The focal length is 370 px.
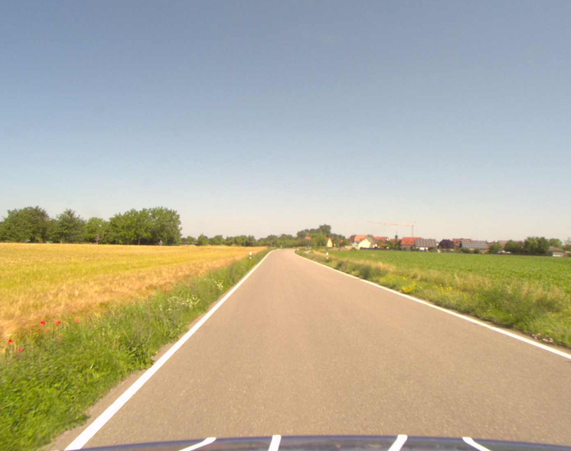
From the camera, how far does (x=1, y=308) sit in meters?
7.92

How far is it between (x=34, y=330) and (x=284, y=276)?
48.3 ft

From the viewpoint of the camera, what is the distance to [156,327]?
6480 millimetres

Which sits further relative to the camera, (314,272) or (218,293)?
(314,272)

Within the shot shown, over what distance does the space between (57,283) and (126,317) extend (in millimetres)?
9202

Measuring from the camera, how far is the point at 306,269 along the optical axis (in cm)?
2568

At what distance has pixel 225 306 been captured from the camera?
1033cm

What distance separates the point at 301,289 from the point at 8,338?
10.2 m

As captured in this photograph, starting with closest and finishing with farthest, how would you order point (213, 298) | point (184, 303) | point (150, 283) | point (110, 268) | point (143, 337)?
1. point (143, 337)
2. point (184, 303)
3. point (213, 298)
4. point (150, 283)
5. point (110, 268)

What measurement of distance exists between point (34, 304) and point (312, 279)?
1220 cm

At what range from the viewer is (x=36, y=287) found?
513 inches

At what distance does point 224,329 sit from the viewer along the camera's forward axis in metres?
7.47

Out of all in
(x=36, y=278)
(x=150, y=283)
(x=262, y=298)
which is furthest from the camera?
(x=36, y=278)

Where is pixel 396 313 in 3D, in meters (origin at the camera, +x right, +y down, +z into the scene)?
(2.68, 2.15, 8.94)

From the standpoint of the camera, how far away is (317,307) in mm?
10114

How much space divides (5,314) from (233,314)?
15.9 feet

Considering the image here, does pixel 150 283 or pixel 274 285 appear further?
pixel 274 285

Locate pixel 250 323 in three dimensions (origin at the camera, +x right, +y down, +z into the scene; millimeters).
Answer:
(-757, 2159, 7995)

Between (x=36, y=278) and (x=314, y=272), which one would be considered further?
(x=314, y=272)

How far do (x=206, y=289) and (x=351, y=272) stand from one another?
36.7 feet

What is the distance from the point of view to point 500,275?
31.6 meters

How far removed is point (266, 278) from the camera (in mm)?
18527

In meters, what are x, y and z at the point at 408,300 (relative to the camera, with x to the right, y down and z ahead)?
(3.68, 2.25, 11.09)
